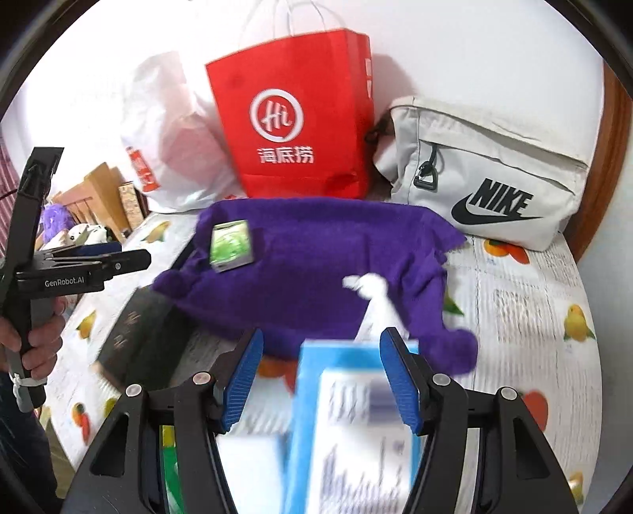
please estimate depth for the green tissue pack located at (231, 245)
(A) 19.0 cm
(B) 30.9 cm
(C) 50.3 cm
B

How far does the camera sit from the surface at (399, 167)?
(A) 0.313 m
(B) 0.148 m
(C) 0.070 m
A

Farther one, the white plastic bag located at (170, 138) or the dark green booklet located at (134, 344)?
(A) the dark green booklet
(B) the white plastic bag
B

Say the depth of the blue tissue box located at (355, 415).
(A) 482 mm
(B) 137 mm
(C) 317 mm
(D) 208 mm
B

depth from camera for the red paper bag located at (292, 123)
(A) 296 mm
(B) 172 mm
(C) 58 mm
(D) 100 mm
A

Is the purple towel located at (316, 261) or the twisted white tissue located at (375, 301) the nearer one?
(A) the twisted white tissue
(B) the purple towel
A

